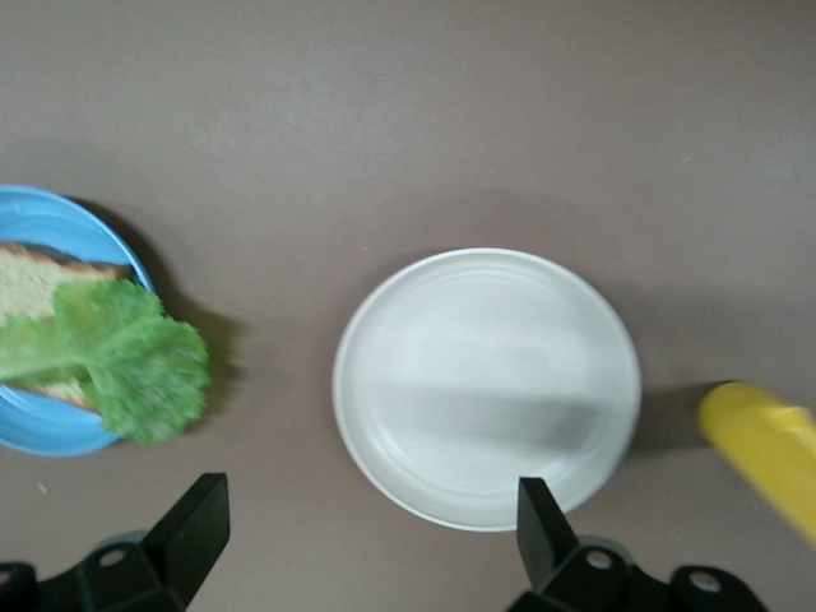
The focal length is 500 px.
(1) Does the left side of the frame lie nearer to the lettuce than the right side does?
Solution: yes
(2) If the image were rotated by two quarter turns, would the lettuce sit on the right or left?
Solution: right
